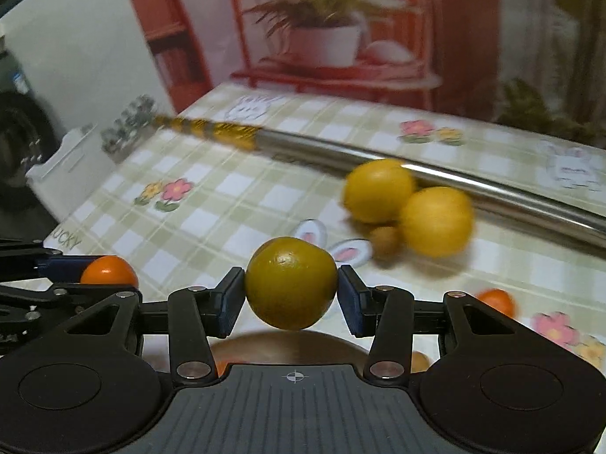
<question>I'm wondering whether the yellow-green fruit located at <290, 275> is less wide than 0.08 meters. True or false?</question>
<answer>true</answer>
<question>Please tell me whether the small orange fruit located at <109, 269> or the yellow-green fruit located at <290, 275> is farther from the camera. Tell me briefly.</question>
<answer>the small orange fruit</answer>
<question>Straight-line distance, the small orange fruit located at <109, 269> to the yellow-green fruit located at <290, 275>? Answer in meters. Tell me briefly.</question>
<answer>roughly 0.114 meters</answer>
